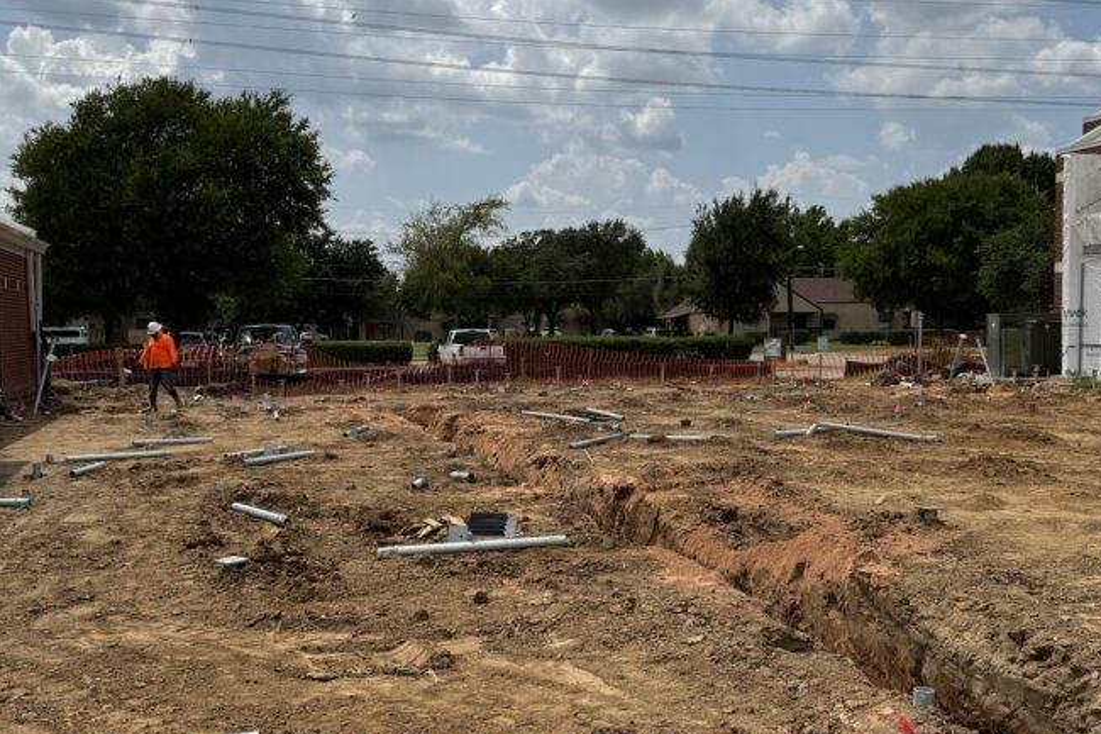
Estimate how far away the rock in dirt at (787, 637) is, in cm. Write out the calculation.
Edges: (760, 632), (814, 646)
Actual size ≈ 32.8 cm
Apparent size = √((814 − 760)² + (646 − 632)²) = 56 px
Focal length ≈ 1130 px
Depth = focal length × actual size / apparent size = 1130 × 32.8 / 56 = 661.9 cm
